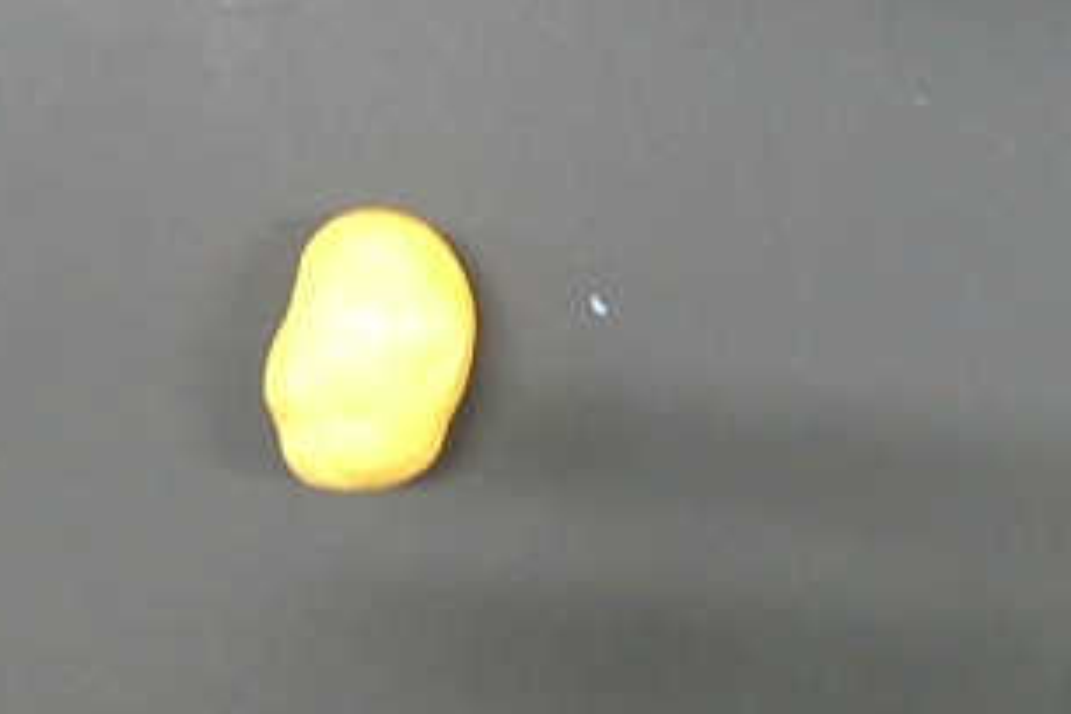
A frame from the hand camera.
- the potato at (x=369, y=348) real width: 2.5 inches.
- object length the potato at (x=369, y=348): 3.6 inches.
